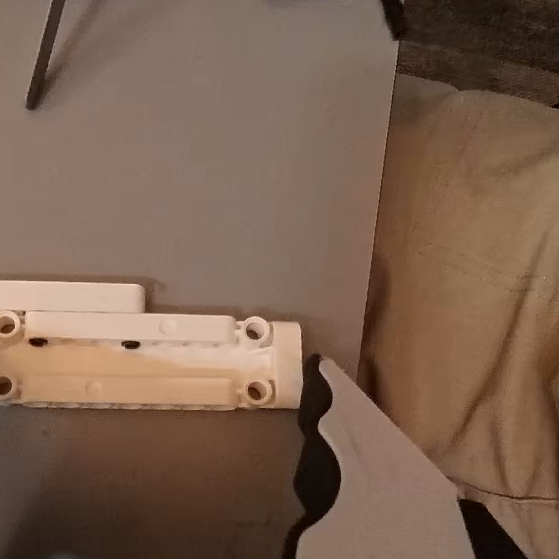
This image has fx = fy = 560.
### In this picture, how far from the camera is the small black pin at (392, 9) in inches? Round it.
8

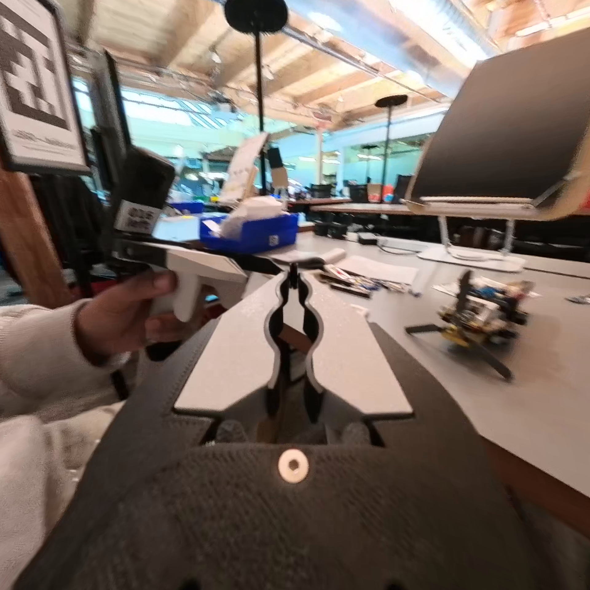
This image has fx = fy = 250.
### In this picture, how far from the camera is point (215, 264) in inches? Round it.
7

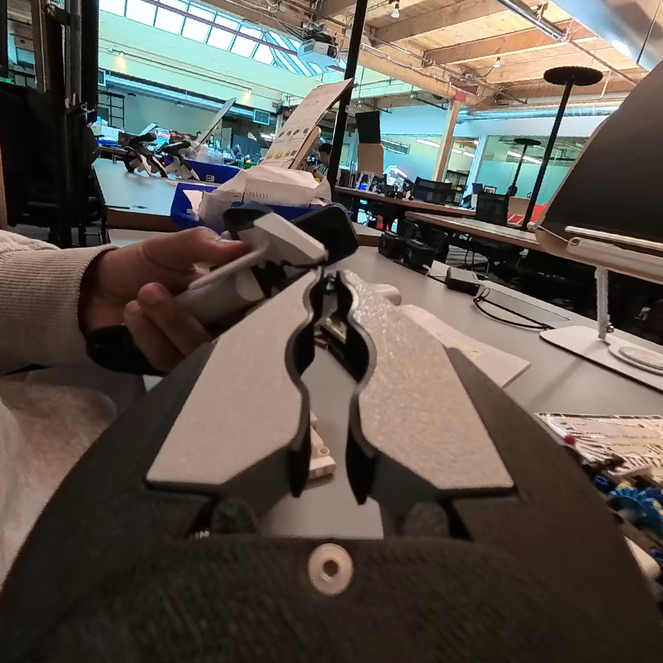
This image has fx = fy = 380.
### In this picture, how far from the camera is the sticker sheet at (631, 446) in inches? Round it.
13

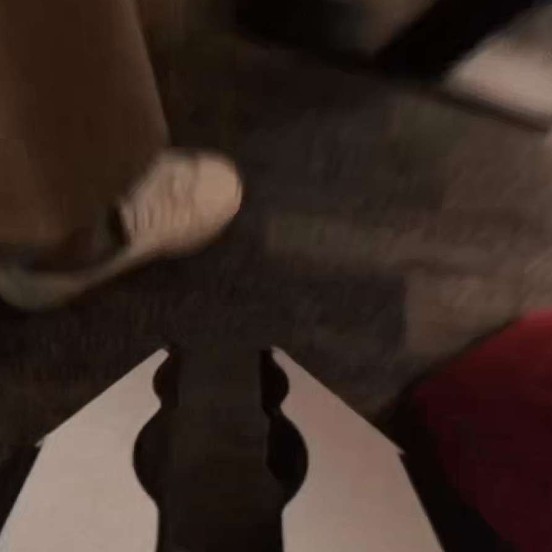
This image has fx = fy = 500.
### In this picture, how far from the camera is point (498, 458) in inches? Round it.
23

